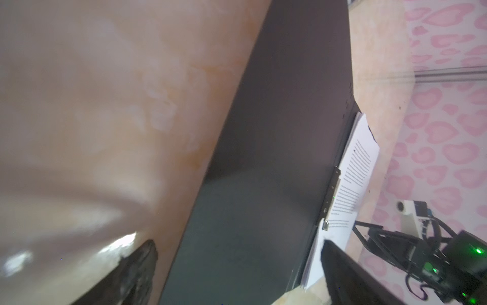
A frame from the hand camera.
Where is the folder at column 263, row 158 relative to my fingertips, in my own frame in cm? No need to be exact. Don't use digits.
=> Right by two centimetres, up by two centimetres and forward by six centimetres
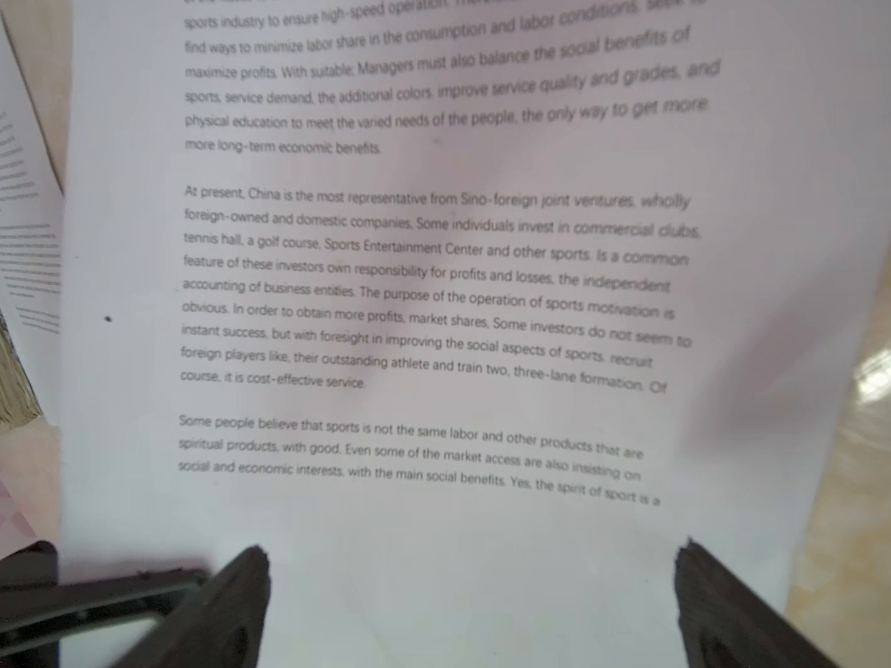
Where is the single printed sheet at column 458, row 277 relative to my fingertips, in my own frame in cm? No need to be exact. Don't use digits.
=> Left by zero centimetres, up by four centimetres and forward by six centimetres
